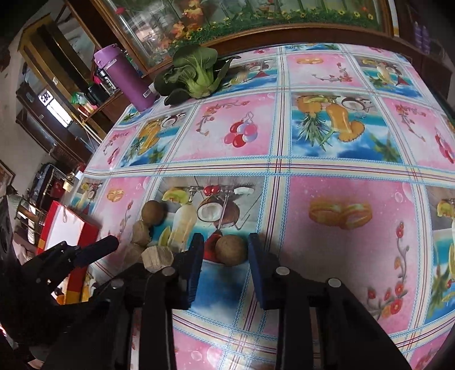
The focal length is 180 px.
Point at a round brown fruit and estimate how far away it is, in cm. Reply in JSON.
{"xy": [231, 252], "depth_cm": 11.2}
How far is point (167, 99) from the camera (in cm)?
28.1
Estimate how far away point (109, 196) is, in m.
0.24
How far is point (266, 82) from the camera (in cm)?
24.0
